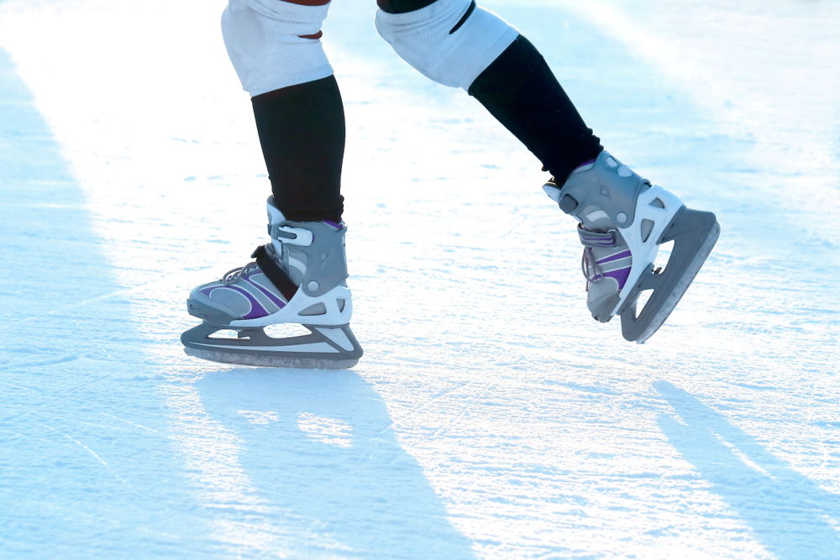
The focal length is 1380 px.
> I'm checking: the ice skate at (633, 243) further than 1 meter from the camera?
Yes.
> What is the Euclidean distance between the white skate boot trim at (304, 305) and the black knee-high sock at (303, 148)? Reply in plain English.
approx 0.26 meters
> Quick one: depth of the skate blade at (276, 350)? Reply in plain English.
2.22 meters from the camera.
